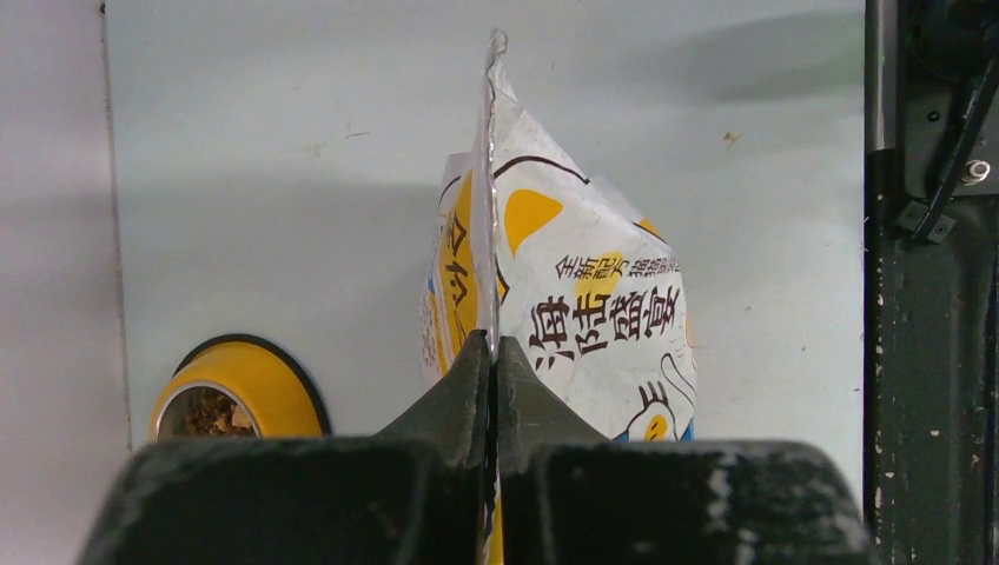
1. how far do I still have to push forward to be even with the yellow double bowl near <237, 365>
Looks like 16.2 centimetres.
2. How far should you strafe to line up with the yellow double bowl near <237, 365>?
Estimate: 24.7 centimetres left.
